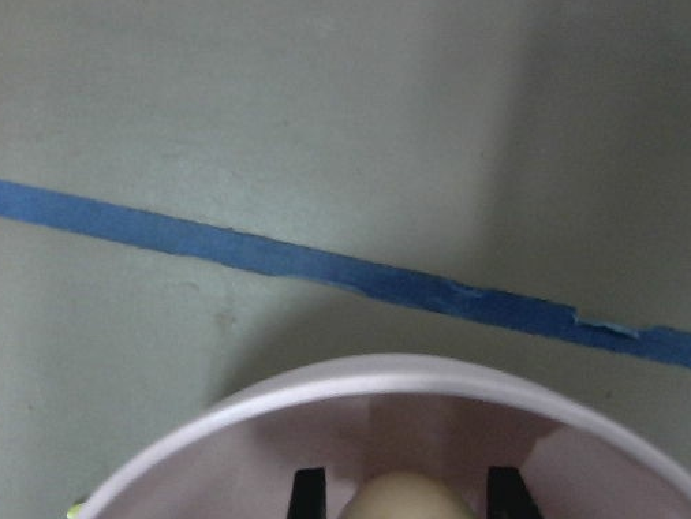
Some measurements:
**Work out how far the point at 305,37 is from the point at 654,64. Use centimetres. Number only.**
8.9

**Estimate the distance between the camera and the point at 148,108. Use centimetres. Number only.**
16.8

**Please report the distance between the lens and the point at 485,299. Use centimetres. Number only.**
17.2

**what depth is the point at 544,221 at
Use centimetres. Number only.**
16.9

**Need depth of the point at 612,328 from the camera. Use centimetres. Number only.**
17.2

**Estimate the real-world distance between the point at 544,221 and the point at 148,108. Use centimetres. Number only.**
10.9

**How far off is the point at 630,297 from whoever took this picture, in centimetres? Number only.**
17.1

